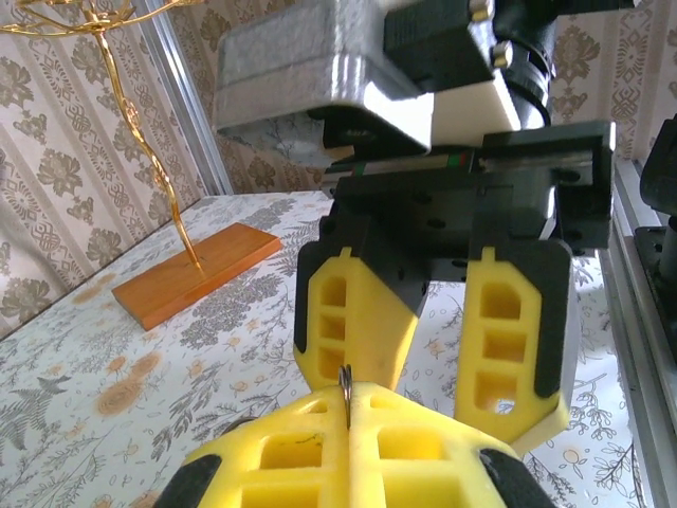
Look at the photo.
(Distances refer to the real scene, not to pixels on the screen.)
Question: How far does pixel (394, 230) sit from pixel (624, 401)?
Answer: 25.2 centimetres.

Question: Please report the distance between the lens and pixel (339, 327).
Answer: 14.0 centimetres.

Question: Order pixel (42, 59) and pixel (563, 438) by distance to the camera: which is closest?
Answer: Pixel (563, 438).

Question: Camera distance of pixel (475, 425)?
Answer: 10.8 centimetres.

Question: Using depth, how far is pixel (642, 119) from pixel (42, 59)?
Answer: 85.8 centimetres.

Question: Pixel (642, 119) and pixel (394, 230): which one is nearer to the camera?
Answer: Pixel (394, 230).

